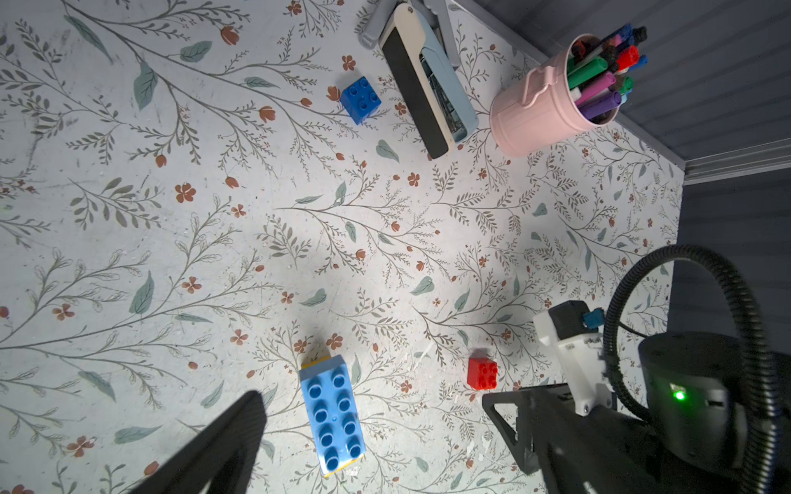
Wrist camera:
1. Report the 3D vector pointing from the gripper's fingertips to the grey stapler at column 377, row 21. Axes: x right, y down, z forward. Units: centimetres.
(-1.9, -28.5, 21.2)
